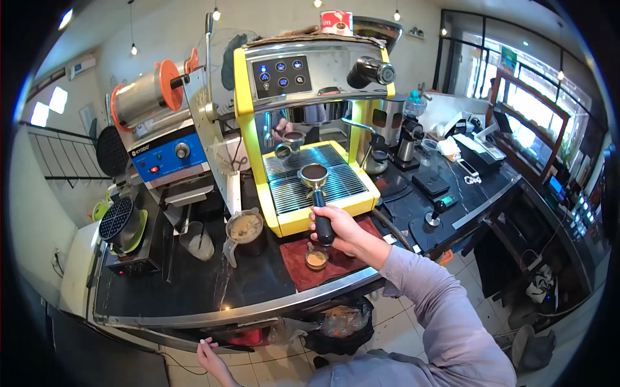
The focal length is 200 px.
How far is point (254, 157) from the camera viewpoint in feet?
1.609

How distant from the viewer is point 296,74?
283 mm

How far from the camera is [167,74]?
0.836 feet

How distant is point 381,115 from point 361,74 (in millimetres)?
283

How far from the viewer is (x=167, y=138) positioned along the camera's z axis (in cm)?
33.6

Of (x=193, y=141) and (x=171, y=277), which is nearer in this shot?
(x=193, y=141)

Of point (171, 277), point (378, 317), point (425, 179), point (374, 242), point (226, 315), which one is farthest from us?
point (378, 317)

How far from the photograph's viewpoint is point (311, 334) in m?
0.863

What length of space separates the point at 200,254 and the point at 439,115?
4.118 ft

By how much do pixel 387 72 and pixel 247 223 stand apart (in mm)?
473

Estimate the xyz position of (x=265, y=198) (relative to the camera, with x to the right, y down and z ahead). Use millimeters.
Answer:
(-129, 12, 516)

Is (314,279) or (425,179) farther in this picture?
(425,179)

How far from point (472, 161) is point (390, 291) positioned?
0.824 m

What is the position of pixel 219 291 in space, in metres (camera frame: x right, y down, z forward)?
(-0.254, 0.261, 0.445)

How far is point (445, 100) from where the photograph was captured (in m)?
0.831

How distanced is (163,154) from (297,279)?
44.6cm

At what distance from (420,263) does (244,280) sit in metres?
0.426

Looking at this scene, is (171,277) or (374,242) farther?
(171,277)

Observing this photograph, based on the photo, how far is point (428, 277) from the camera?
11.65 inches

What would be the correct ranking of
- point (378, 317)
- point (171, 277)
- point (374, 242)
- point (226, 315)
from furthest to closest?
1. point (378, 317)
2. point (171, 277)
3. point (226, 315)
4. point (374, 242)

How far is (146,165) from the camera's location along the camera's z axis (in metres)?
0.348

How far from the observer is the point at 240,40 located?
82.95 inches

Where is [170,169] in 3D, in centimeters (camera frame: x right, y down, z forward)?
(-34.0, -5.9, 38.2)
